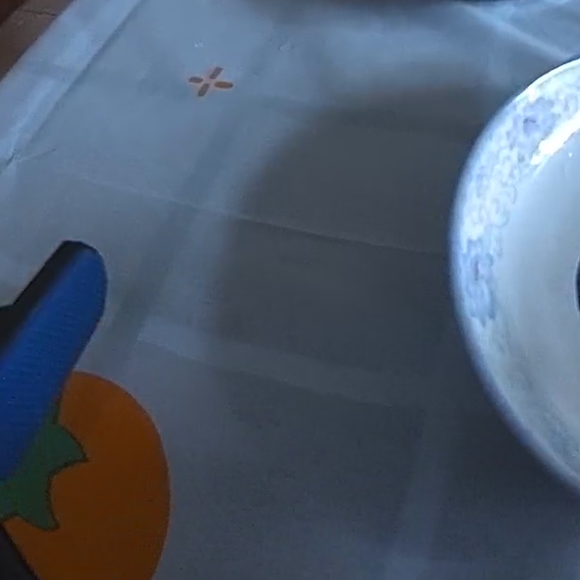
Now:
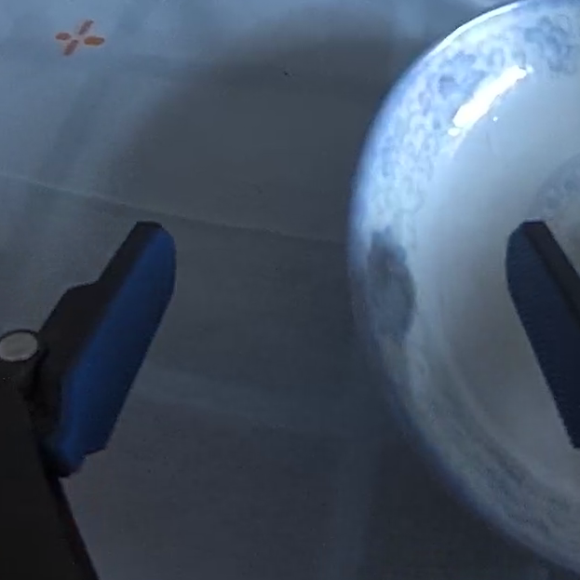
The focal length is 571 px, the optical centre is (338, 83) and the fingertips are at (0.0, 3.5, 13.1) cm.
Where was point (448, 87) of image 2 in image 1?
[530, 127]
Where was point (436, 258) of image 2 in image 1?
[518, 264]
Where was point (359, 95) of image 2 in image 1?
[456, 133]
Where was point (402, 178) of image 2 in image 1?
[492, 199]
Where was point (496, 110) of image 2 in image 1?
[570, 146]
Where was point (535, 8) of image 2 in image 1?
out of view
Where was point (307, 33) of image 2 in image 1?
[411, 81]
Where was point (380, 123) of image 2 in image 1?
[474, 155]
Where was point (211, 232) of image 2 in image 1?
[332, 244]
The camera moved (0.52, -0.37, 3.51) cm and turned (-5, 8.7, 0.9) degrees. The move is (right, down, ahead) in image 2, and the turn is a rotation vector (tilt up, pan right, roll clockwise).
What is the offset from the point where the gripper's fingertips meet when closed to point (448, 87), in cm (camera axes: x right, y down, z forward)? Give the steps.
In image 1: (530, 127)
Lens distortion: too large to triangulate
Depth by eye ≈ 15.8 cm
Right of the camera = (x − centre x) × depth / focal length = (448 − 338) × 15.8 / 571 = 3.0 cm
Down from the camera = (y − centre y) × depth / focal length = (87 − 83) × 15.8 / 571 = 0.1 cm
From the fingertips = (right, down, depth) − fingertips = (3.0, 0.1, 15.8) − (0.0, 3.5, 13.1) = (3.0, -3.4, 2.7) cm
Would closing now pinch that exact spot? no
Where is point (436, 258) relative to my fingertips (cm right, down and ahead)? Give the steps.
In image 1: (518, 264)
Lens distortion: too large to triangulate
Depth by eye ≈ 13.8 cm
Right of the camera ≈ 2.5 cm
Down from the camera ≈ 4.4 cm
From the fingertips = (right, down, depth) − fingertips = (2.5, 4.4, 13.8) − (0.0, 3.5, 13.1) = (2.5, 0.9, 0.7) cm
Would closing now pinch that exact spot? maybe
